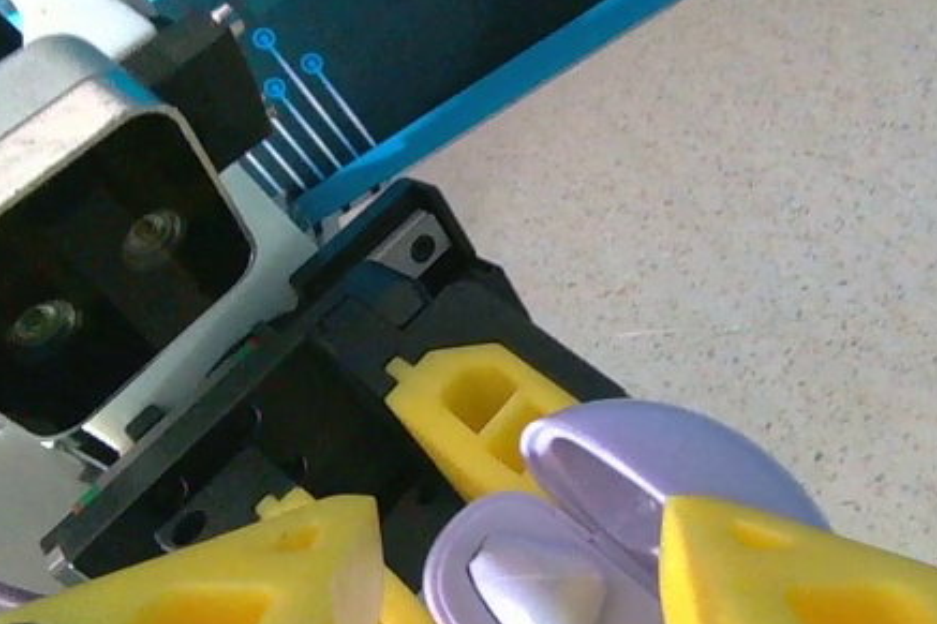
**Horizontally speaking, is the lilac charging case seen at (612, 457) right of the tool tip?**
Yes

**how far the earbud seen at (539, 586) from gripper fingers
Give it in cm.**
Around 1.1 centimetres to the earbud seen at (539, 586).

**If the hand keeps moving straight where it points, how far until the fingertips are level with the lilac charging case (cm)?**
About 0.7 centimetres along the axis.

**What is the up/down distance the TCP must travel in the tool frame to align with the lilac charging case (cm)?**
Approximately 0.5 centimetres up.

